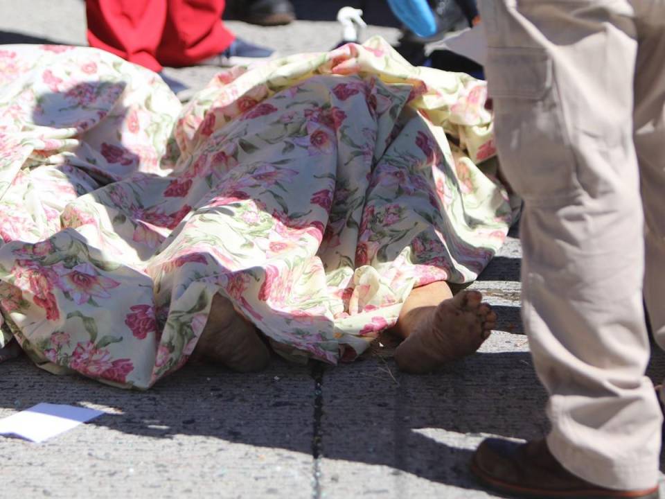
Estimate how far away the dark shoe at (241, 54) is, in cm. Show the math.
Edge pixels: (199, 65), (270, 48)
Physical size across the line of sight ≈ 27.5 cm
Apparent size = sqrt((270 - 199)^2 + (65 - 48)^2) = 73 px
Focal length ≈ 2620 px
Distance from the camera = focal length * physical size / apparent size = 2620 * 27.5 / 73 = 987.0 cm
